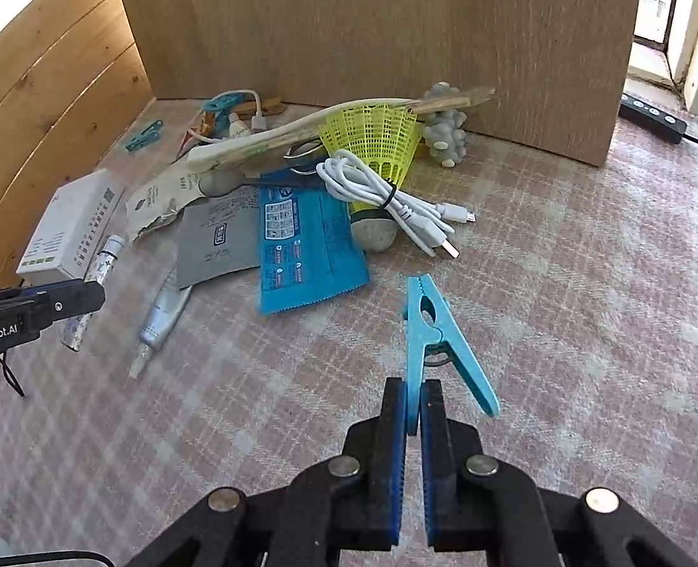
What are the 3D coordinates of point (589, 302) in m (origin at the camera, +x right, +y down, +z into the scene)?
(0.123, 0.010, 0.174)

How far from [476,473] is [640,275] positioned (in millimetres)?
169

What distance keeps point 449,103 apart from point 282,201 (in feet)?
0.434

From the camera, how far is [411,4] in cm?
20.0

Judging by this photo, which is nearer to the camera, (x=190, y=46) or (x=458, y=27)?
(x=458, y=27)

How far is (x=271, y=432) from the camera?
19.7 centimetres

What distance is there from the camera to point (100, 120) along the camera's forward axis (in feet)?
1.386

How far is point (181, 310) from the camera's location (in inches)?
10.13

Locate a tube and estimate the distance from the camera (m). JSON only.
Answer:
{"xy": [164, 309], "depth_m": 0.252}

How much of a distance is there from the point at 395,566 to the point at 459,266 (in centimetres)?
16.0

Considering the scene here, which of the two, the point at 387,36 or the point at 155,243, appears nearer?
the point at 387,36

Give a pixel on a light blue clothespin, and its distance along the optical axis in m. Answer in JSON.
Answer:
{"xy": [434, 334], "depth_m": 0.127}

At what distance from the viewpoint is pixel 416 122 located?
0.708 ft

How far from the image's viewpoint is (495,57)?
0.197 metres

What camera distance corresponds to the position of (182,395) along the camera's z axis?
0.743 feet

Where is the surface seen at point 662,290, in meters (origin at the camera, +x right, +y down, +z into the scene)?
(0.167, 0.003, 0.161)

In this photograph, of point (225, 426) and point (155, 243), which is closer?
point (225, 426)

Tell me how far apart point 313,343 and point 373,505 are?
14.6 centimetres

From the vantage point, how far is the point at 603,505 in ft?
0.179
